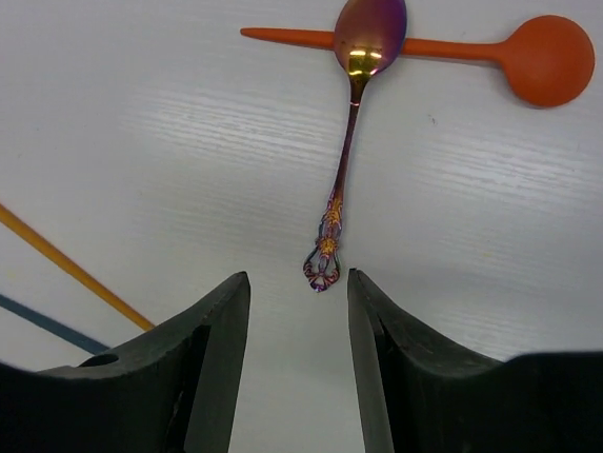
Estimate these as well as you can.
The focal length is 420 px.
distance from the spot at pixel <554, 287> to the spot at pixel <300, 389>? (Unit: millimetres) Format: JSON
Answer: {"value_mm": 147}
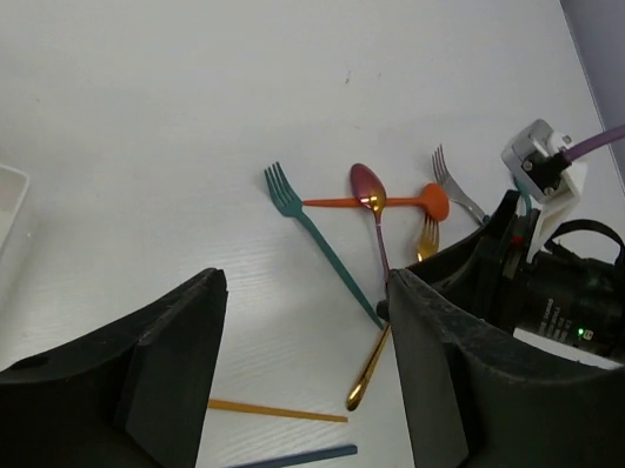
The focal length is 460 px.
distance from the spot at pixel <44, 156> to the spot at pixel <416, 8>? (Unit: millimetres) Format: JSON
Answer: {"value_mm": 437}
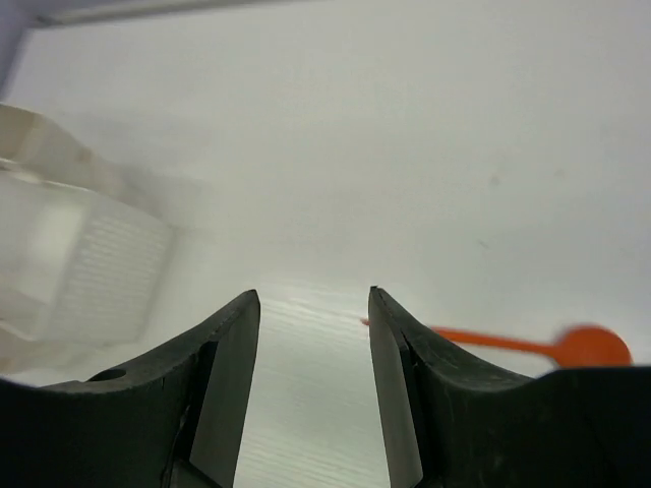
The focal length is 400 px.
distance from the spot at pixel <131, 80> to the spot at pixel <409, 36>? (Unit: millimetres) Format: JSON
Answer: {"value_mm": 303}
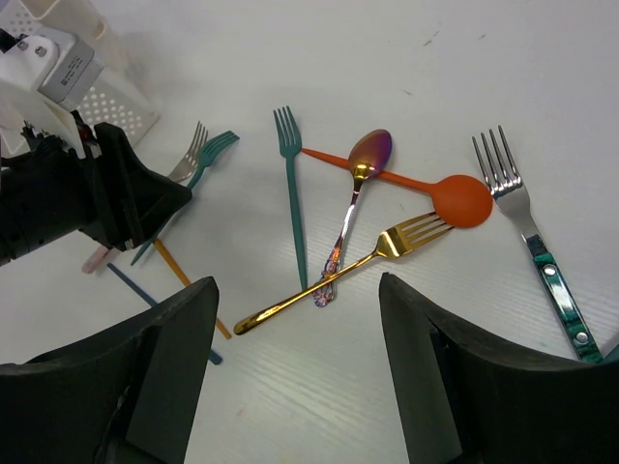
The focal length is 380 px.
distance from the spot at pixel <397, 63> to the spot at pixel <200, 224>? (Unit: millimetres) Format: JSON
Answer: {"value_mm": 245}
